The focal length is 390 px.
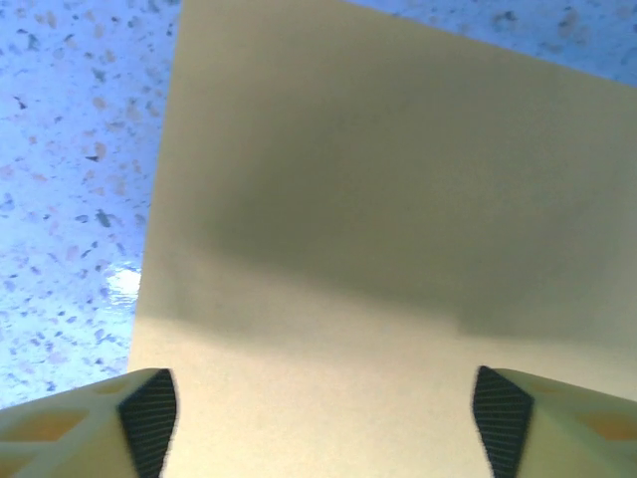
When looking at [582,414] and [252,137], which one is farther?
[252,137]

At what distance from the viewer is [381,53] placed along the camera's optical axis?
0.294 ft

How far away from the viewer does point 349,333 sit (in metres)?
0.11

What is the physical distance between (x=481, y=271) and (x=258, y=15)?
84 mm

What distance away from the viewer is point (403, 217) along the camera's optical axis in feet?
0.33

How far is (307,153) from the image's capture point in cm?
9.7

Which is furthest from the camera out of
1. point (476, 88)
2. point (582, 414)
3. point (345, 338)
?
point (345, 338)

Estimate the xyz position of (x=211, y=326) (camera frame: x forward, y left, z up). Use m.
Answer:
(0.112, 0.031, -0.024)

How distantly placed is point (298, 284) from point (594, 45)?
9.0 cm

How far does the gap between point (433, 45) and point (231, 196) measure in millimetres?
60

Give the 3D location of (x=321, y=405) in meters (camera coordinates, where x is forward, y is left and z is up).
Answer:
(0.118, -0.001, -0.049)

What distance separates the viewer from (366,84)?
0.09 metres

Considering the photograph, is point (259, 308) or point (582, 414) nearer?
point (582, 414)

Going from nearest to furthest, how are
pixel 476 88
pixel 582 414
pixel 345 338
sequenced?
pixel 582 414
pixel 476 88
pixel 345 338

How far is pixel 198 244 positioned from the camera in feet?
0.35

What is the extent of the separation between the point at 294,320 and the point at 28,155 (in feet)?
0.27

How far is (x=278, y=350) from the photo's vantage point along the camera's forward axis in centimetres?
11.3

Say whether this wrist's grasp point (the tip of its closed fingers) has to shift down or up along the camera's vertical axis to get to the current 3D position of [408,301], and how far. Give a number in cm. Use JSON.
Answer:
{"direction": "up", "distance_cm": 1.9}

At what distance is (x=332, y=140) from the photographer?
96 millimetres

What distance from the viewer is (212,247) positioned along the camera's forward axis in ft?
0.35

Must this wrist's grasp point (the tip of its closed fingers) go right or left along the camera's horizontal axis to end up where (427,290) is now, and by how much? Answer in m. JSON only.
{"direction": "right", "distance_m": 0.028}

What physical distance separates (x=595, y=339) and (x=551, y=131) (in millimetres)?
58

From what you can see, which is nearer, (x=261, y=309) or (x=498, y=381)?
(x=498, y=381)

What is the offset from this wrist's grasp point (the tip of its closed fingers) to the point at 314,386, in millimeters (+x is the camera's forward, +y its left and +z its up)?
(23, 3, -8)

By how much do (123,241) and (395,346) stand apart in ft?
0.27

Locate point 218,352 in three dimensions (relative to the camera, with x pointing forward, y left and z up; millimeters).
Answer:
(115, 30, -32)

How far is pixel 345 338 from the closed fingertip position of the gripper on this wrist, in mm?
20
